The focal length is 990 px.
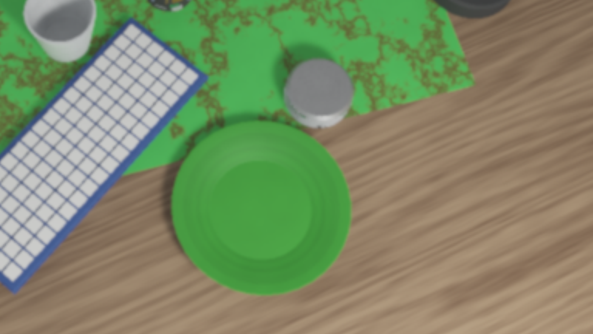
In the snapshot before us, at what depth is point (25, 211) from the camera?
1.17 meters

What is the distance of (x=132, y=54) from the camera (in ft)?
4.08

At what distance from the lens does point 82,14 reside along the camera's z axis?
1.24 metres

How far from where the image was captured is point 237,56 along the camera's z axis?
127.9 centimetres

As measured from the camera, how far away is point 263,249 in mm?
1202

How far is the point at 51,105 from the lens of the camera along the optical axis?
121.2 centimetres

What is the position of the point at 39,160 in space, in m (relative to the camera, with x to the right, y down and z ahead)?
(-0.312, -0.008, 1.186)

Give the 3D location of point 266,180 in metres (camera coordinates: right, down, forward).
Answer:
(-0.038, 0.016, 1.229)

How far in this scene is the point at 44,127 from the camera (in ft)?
3.93

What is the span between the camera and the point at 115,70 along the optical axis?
123.4cm

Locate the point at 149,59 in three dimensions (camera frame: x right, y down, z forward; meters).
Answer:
(-0.187, -0.136, 1.244)

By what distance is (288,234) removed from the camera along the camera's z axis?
1.21 meters
